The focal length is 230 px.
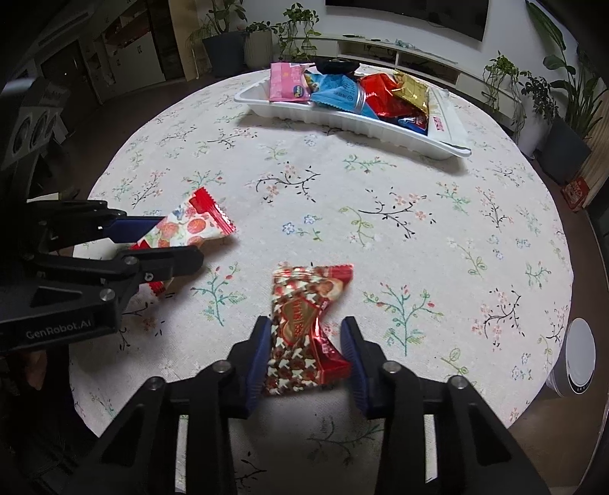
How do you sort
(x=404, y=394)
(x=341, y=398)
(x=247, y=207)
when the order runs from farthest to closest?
1. (x=247, y=207)
2. (x=341, y=398)
3. (x=404, y=394)

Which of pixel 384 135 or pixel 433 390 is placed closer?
pixel 433 390

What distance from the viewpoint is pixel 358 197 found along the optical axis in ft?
0.576

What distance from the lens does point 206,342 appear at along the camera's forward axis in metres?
0.120

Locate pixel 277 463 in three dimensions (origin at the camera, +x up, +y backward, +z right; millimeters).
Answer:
(-101, -86, -14)

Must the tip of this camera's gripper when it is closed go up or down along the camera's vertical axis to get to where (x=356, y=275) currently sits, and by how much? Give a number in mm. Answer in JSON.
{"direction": "up", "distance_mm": 30}

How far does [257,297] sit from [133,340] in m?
0.088

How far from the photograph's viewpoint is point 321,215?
16.7 centimetres

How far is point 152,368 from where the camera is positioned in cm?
10.7

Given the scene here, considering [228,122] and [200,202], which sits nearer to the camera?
[200,202]

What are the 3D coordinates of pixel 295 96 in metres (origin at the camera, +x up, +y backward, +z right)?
(0.186, -0.209, -0.011)

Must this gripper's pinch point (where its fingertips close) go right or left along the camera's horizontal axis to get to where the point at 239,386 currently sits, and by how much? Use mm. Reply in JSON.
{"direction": "left", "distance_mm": 23}

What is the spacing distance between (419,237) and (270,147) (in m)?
0.162

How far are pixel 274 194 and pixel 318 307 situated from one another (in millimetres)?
106

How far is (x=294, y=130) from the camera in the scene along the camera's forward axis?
224mm

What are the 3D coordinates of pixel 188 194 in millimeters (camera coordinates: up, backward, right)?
(63, -184, -104)

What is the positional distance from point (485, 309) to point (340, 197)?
0.138 meters

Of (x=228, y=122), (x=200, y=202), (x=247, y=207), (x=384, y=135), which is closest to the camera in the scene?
(x=200, y=202)

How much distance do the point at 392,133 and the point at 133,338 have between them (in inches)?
10.82

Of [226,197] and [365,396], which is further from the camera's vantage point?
[226,197]

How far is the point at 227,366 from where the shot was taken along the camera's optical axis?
75 millimetres

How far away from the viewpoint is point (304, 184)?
7.19 inches

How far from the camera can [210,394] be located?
6.2 centimetres

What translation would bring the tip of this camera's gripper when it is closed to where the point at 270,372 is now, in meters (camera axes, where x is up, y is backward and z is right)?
(-0.015, 0.027, -0.018)

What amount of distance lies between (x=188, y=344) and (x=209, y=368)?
55 millimetres

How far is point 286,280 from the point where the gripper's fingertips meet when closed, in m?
0.030

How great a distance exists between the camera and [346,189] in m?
0.180
